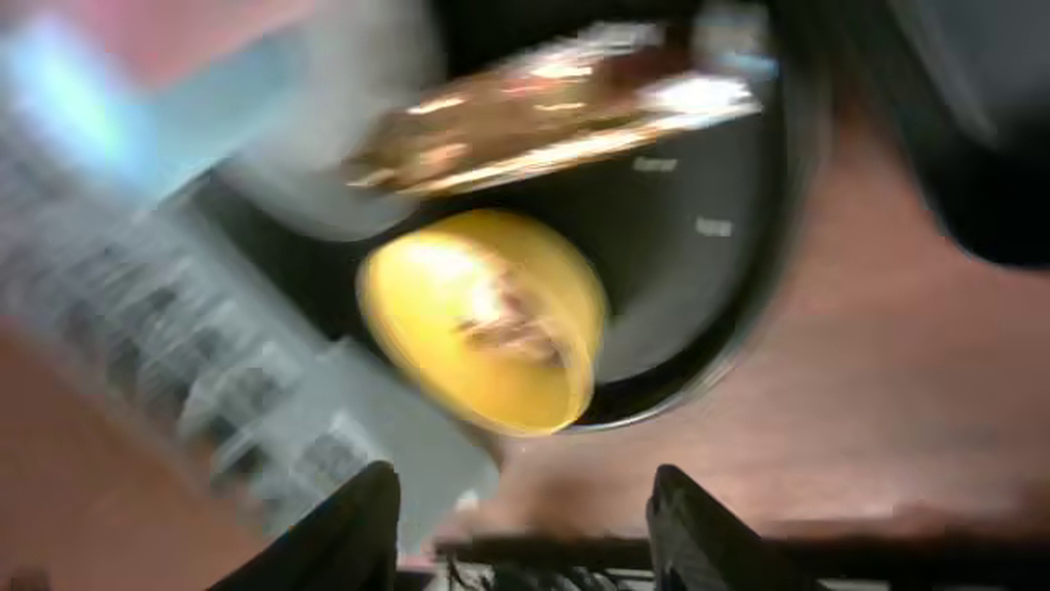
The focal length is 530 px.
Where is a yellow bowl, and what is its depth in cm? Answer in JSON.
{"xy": [484, 320], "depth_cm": 28.6}
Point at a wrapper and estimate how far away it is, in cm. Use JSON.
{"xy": [542, 107], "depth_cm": 18.0}
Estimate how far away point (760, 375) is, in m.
0.241
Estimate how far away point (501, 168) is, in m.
0.204
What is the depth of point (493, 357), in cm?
29.7
